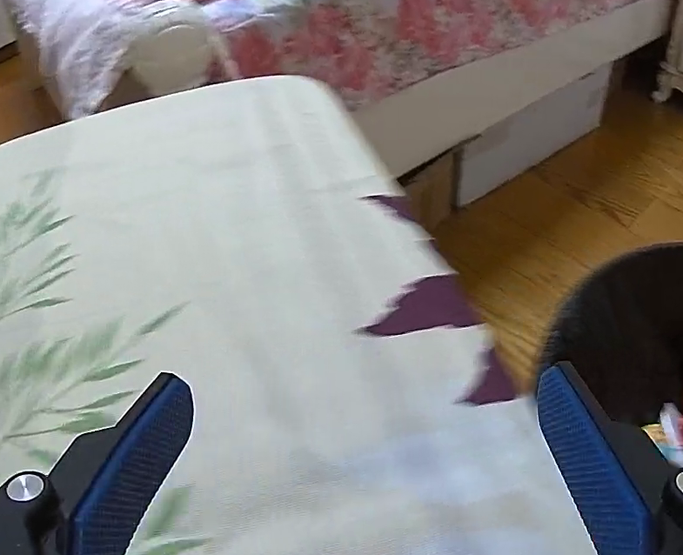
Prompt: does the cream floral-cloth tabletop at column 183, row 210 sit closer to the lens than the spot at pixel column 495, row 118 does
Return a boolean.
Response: true

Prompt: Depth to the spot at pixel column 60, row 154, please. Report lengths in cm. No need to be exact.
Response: 30 cm

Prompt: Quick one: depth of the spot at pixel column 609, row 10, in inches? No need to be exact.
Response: 43 in

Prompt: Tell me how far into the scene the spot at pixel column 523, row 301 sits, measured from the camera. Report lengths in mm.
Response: 1029 mm

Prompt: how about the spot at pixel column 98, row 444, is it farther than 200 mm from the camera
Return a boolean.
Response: false

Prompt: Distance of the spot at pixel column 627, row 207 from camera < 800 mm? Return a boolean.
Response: false

